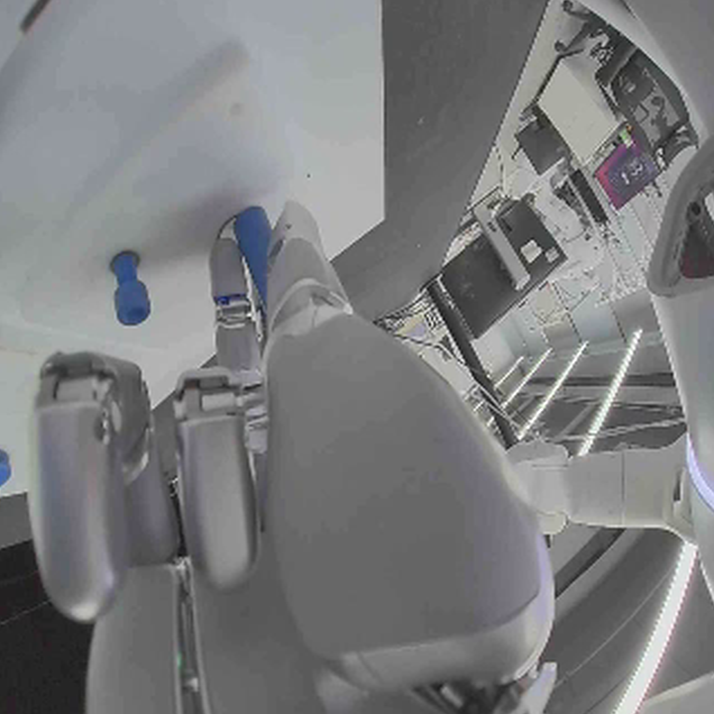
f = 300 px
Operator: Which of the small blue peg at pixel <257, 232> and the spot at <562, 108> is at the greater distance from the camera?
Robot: The spot at <562, 108> lies farther out.
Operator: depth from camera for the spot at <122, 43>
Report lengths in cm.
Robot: Roughly 4.3 cm from the viewpoint.
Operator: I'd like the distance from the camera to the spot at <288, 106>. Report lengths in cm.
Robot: It's 9.4 cm away.
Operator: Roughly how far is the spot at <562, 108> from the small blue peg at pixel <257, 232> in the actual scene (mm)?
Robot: Just about 2556 mm.
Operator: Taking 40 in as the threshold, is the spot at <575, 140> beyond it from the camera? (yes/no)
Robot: yes
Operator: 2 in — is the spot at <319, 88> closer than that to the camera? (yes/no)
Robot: no
